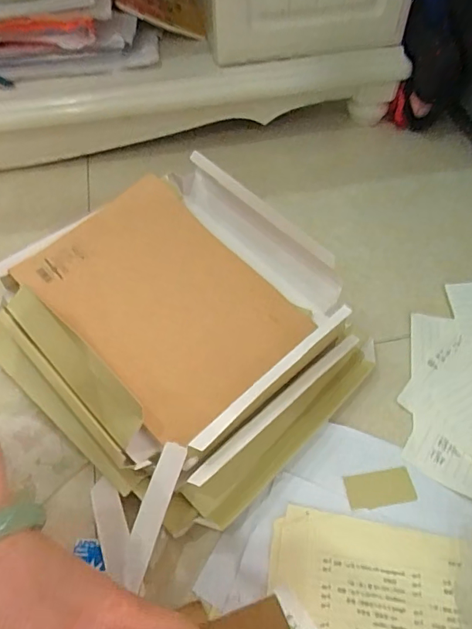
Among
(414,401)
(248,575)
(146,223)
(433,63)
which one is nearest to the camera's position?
(248,575)

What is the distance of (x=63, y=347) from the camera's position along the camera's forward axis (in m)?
0.450

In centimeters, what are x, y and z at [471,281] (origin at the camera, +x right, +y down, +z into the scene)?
(28.5, -4.0, 56.1)

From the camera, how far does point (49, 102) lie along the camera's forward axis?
2.146 feet

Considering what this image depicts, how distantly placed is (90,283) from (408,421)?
1.204ft

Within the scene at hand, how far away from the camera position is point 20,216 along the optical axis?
26.25 inches

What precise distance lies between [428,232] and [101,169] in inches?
19.38

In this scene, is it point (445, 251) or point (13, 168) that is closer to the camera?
point (445, 251)

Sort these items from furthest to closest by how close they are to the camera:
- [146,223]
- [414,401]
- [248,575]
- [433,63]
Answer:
1. [433,63]
2. [146,223]
3. [414,401]
4. [248,575]

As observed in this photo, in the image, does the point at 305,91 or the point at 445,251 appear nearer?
the point at 445,251

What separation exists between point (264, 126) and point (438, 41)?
27.4cm

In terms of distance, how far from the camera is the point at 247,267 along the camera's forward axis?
0.530m

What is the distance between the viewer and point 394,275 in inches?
22.92

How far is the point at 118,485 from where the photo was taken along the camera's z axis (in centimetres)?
41.5

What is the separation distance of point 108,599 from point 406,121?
76.4 centimetres

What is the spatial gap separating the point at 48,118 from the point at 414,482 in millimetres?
651

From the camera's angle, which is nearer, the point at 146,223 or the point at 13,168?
the point at 146,223

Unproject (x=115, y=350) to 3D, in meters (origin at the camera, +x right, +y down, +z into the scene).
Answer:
(-0.122, 0.036, 0.470)

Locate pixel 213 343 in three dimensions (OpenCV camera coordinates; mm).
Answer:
(-23, 31, 481)

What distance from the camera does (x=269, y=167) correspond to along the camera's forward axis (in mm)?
699

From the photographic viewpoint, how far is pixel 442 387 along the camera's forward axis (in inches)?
19.36

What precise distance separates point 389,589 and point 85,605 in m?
0.267

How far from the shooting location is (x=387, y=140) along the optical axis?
753 millimetres
